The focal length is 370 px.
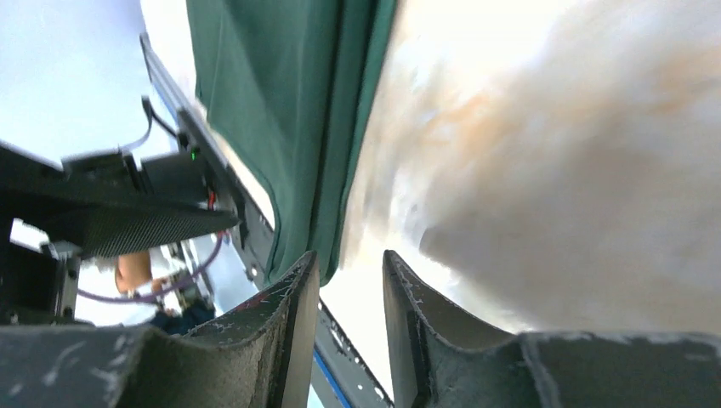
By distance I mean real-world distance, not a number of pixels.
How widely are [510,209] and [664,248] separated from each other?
37 mm

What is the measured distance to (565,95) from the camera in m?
0.08

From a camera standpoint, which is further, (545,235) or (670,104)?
(545,235)

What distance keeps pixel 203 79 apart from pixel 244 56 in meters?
0.15

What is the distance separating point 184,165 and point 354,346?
27.3cm

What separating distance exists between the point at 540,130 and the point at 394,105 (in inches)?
2.21

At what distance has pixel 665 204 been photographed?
0.07 meters

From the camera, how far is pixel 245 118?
0.27 m

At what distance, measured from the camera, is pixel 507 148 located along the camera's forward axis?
10.0cm

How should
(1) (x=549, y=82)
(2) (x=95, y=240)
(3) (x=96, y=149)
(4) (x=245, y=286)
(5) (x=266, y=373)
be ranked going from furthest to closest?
(3) (x=96, y=149) > (4) (x=245, y=286) > (2) (x=95, y=240) > (1) (x=549, y=82) > (5) (x=266, y=373)

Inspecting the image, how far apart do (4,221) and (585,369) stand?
0.668 ft

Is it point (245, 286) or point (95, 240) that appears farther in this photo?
point (245, 286)

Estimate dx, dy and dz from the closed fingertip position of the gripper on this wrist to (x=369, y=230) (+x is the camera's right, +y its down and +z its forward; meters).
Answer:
(0.008, -0.009, 0.027)

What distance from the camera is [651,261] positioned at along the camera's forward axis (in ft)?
0.26

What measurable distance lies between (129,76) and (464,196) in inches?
25.79

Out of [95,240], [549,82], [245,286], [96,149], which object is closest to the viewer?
[549,82]

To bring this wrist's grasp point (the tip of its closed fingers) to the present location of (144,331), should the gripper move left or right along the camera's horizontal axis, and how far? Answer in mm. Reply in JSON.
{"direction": "left", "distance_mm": 16}

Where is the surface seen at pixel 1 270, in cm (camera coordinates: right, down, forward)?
(-15.9, 2.8, 16.1)

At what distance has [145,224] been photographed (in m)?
0.18

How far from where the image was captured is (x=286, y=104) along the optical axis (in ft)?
0.64

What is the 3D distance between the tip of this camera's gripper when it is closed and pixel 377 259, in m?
0.03

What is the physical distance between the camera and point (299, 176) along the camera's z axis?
180 millimetres

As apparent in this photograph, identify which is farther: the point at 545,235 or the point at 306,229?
the point at 306,229

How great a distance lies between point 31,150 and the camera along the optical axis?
0.57 m

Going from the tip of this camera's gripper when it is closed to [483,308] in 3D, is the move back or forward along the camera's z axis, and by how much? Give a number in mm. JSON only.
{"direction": "back", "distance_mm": 22}

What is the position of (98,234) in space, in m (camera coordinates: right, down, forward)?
(-0.126, 0.013, 0.175)

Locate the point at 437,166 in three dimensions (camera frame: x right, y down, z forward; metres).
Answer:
(0.026, -0.014, 0.124)
